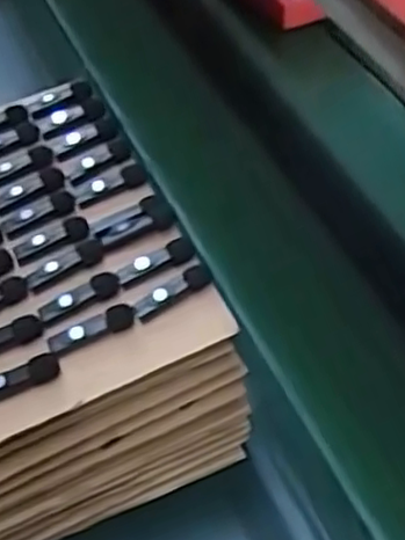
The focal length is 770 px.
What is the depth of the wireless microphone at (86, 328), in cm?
57.1
